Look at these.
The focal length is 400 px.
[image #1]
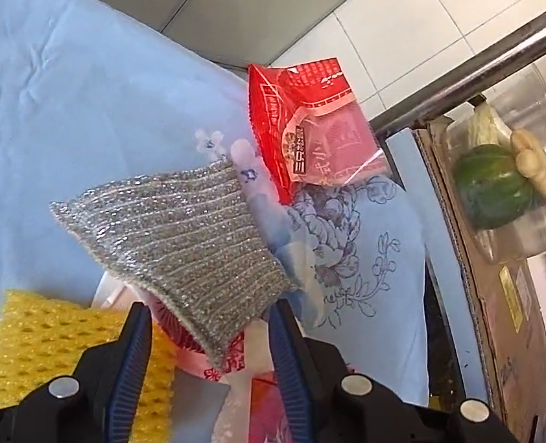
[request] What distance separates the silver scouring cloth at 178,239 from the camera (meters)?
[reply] 0.163 m
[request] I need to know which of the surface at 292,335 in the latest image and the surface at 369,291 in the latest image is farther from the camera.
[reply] The surface at 369,291 in the latest image
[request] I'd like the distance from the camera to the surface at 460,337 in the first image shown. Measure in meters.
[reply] 0.408 m
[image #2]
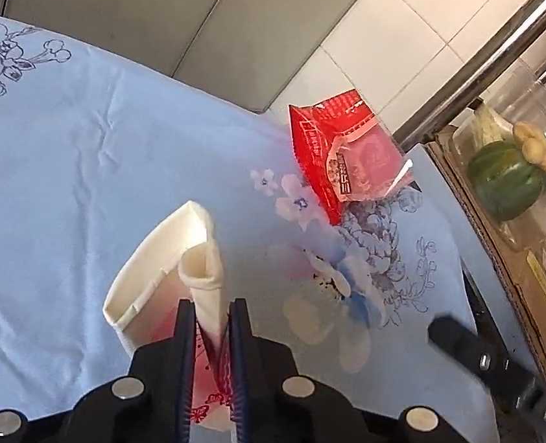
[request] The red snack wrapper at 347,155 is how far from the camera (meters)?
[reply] 0.280 m
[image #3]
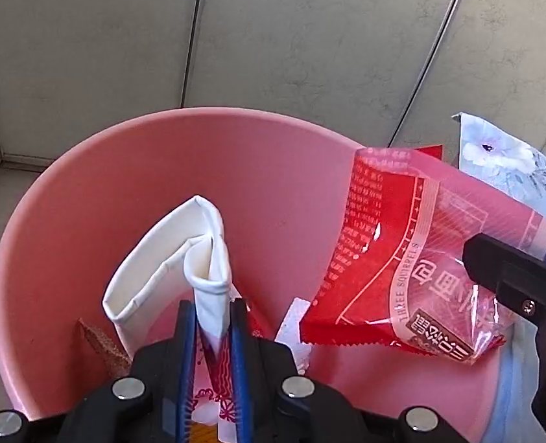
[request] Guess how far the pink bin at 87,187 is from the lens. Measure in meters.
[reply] 0.179 m
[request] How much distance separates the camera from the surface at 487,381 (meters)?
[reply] 0.146 m
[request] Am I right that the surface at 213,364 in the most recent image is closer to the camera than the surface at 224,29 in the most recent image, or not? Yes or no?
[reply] Yes
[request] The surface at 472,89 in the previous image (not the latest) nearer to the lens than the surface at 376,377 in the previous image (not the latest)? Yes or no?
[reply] No
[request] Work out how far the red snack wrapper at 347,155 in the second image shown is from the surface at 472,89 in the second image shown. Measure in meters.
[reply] 0.248 m
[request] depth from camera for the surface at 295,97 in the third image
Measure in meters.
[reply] 0.652 m
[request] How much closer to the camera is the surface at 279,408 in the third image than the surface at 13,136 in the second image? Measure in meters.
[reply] 0.093 m
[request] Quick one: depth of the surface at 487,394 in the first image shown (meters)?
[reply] 0.374 m
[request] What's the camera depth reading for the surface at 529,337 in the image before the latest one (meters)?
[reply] 0.385 m
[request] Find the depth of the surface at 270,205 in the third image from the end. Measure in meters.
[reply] 0.258 m
